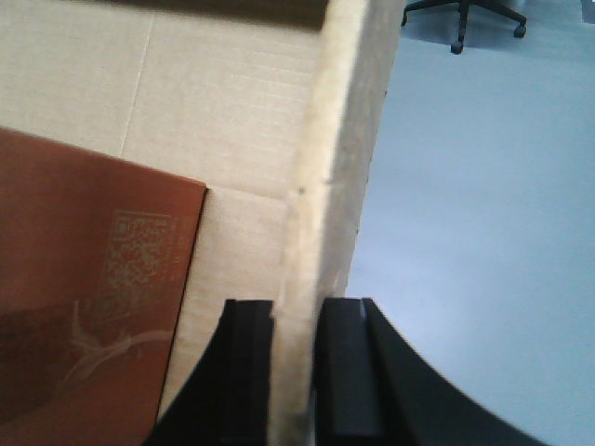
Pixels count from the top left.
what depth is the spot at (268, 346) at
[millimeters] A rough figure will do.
roughly 95 mm
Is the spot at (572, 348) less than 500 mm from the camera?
no
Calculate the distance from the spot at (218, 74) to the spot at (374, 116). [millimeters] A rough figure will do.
roughly 132 mm
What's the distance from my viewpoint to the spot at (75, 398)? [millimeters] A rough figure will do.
roughly 219 mm
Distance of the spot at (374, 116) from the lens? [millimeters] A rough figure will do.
roughly 179 mm
